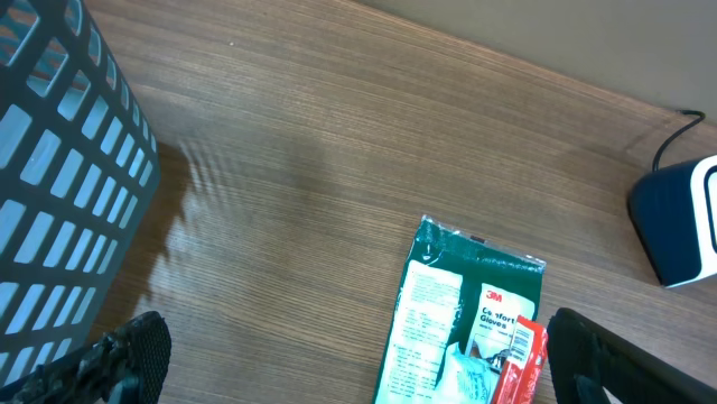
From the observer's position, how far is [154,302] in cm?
31.2

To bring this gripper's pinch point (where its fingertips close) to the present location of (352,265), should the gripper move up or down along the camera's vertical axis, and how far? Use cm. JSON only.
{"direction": "down", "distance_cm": 2.6}

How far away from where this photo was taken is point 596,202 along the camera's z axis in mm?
404

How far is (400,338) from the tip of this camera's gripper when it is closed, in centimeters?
24.1

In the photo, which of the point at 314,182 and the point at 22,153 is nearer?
the point at 22,153

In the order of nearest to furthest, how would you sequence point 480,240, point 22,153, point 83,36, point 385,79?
point 22,153
point 83,36
point 480,240
point 385,79

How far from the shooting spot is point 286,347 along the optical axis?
1.037 feet

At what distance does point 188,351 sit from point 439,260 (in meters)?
0.235

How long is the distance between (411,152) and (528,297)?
0.185 m

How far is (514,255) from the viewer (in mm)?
365

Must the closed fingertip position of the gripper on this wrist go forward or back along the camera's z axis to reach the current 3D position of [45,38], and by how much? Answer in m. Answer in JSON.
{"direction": "forward", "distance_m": 0.068}

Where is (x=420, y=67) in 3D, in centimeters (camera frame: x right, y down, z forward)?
(7.1, -15.7, 42.4)

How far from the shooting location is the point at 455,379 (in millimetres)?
310

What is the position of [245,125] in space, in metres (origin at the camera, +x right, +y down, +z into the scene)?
(-0.117, -0.079, 0.372)

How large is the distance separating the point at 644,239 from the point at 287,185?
0.384 metres

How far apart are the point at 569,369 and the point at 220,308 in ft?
0.974

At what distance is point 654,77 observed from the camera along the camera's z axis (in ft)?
1.386

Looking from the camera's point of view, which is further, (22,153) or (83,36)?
(83,36)

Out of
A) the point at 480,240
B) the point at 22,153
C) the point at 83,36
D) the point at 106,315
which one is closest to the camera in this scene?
the point at 22,153

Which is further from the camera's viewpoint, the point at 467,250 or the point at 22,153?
the point at 467,250

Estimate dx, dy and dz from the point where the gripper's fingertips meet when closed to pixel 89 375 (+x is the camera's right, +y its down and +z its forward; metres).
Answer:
(-0.049, -0.002, -0.029)

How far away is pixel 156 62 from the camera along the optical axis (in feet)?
1.243

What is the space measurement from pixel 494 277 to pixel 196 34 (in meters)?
0.404

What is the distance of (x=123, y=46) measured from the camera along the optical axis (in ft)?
1.243

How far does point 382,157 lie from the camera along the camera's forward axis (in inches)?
15.07

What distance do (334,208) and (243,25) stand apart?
0.236 meters

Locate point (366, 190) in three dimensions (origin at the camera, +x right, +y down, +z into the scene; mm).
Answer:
(7, -13, 370)
